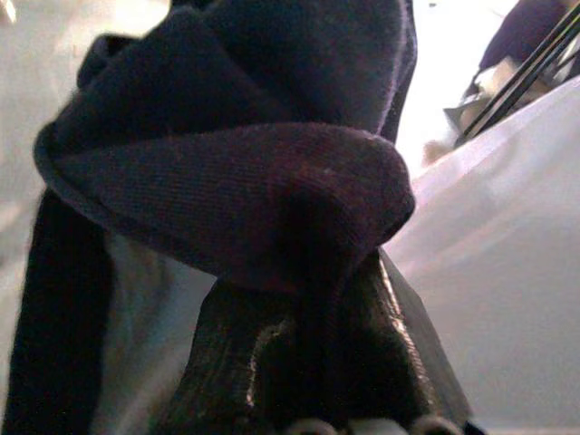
**Question:** Less than 2cm from the camera: is that where the surface at (255, 231) is?
**Answer:** no

**Question:** Quick check: how far is the surface at (255, 231) from the surface at (209, 77)? A rough figure will do. Reply in plain English.
**Answer:** The surface at (255, 231) and the surface at (209, 77) sit about 3cm from each other.

**Question:** Guess how far the surface at (209, 77) is from the lens. A rough figure will do. Reply in plain English.
**Answer:** The estimated depth of the surface at (209, 77) from the camera is 7cm.

**Question:** Give an estimate of the distance between the surface at (269, 330) and the dark cloth at (235, 154). A rough figure will do. Reply in plain English.
**Answer:** A string stretched from the surface at (269, 330) to the dark cloth at (235, 154) would measure 3cm.

**Question:** I'd like the distance from the camera to the dark cloth at (235, 154). A rough figure will do. Reply in plain English.
**Answer:** The dark cloth at (235, 154) has a depth from the camera of 6cm.

**Question:** Let me know the depth of the surface at (273, 243). A rough figure will do. Reply in plain English.
**Answer:** The image puts the surface at (273, 243) at a depth of 6cm.

